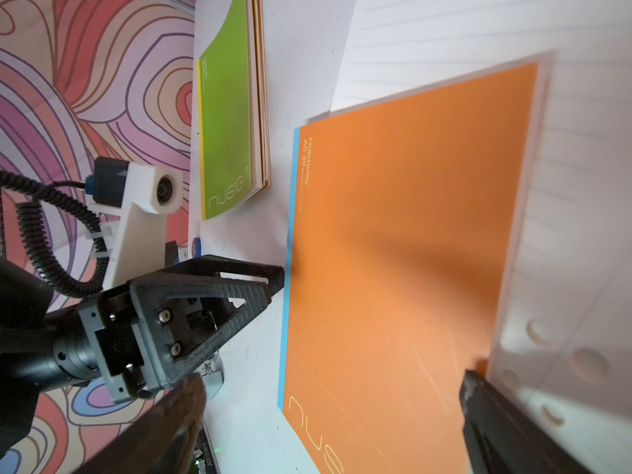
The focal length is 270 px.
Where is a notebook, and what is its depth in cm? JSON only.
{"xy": [413, 169], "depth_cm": 12.1}
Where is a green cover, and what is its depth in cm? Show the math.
Pixel: (222, 63)
Endpoints: (221, 27), (227, 209)
Apparent span = √((227 - 221)² + (209 - 27)²) = 182 px
Actual span ≈ 21.2 cm
Depth = focal length · actual span / apparent span = 270 · 21.2 / 182 = 31.5 cm
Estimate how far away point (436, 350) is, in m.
0.112
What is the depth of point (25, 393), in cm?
20.0
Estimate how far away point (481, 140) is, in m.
0.098
